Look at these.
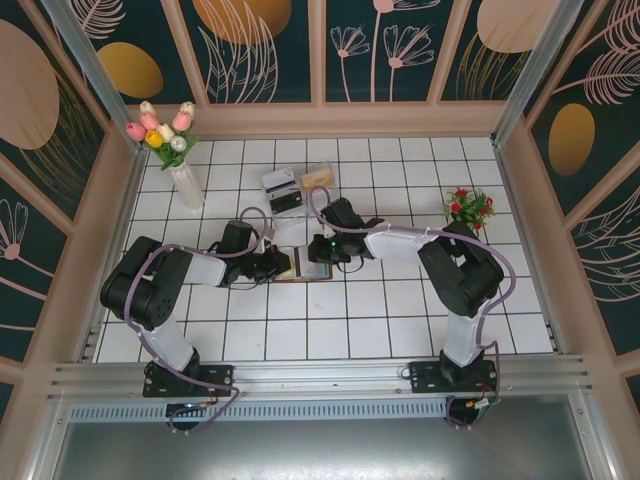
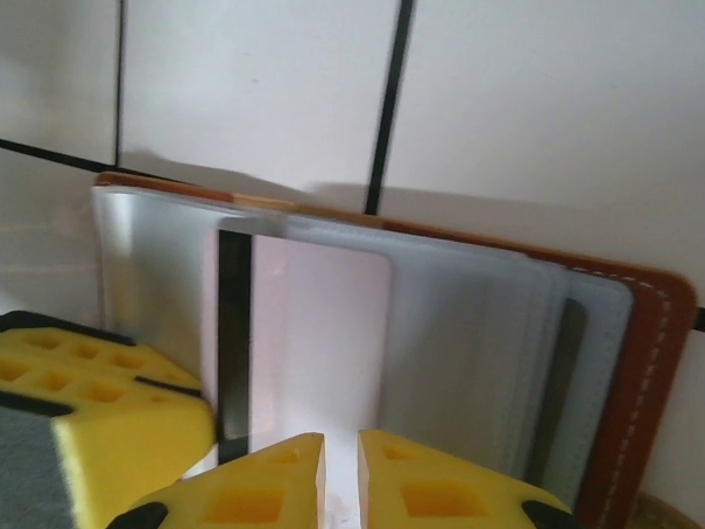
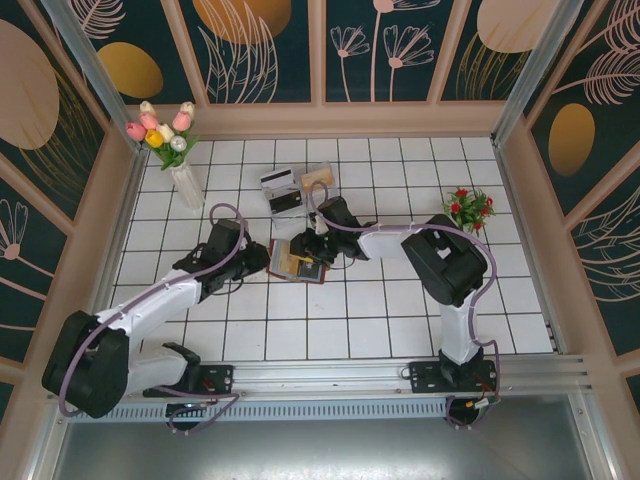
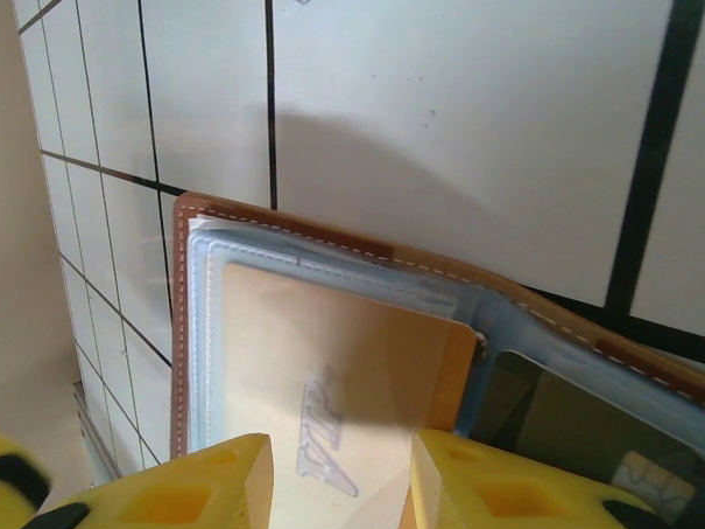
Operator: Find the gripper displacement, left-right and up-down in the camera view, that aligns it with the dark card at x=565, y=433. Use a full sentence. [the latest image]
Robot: To point right at the dark card at x=565, y=433, I need to shift 3.5 cm to the right and 1.8 cm up.
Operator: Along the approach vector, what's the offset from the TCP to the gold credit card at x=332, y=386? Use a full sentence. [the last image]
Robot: Measured along the approach axis, the fingertips are short of the gold credit card at x=332, y=386 by 1.1 cm.
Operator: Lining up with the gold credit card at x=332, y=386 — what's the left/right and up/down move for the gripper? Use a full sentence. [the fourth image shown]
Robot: To point right at the gold credit card at x=332, y=386, I need to shift 0.2 cm to the left and 0.8 cm up.
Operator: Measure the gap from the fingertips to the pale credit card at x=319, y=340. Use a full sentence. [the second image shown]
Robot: The gap between the jaw tips and the pale credit card at x=319, y=340 is about 2.6 cm.
